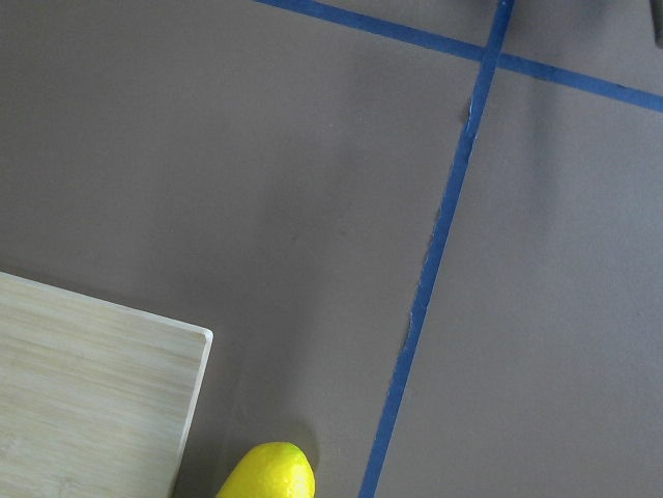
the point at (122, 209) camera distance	325 millimetres.
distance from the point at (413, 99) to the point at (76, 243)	248 millimetres.
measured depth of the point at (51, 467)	313 millimetres.
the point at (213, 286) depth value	324 millimetres.
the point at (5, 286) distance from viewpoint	312 millimetres.
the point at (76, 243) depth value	325 millimetres.
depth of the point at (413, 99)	321 millimetres.
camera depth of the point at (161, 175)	324 millimetres.
